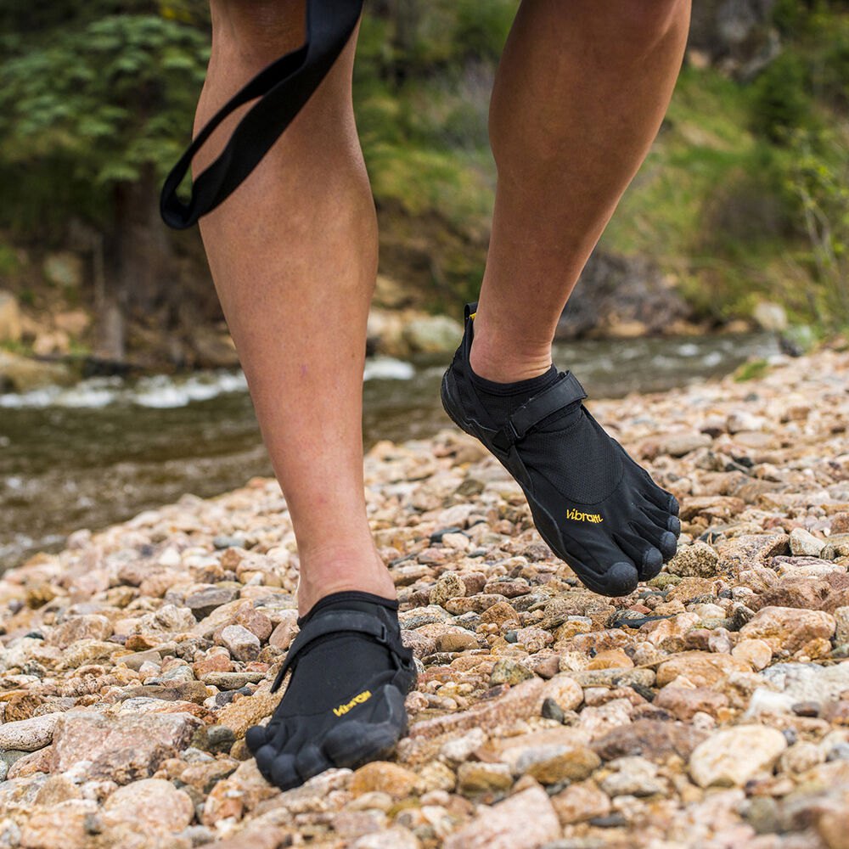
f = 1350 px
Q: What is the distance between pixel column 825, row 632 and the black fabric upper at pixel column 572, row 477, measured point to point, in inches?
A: 9.7 inches
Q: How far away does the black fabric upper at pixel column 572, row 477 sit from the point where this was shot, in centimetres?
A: 113.7 centimetres
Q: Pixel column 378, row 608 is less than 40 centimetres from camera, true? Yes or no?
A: no
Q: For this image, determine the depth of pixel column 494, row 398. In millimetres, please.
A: 1163 millimetres
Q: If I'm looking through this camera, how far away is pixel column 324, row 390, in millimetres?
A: 998 millimetres
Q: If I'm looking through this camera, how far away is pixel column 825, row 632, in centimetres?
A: 100.2 centimetres
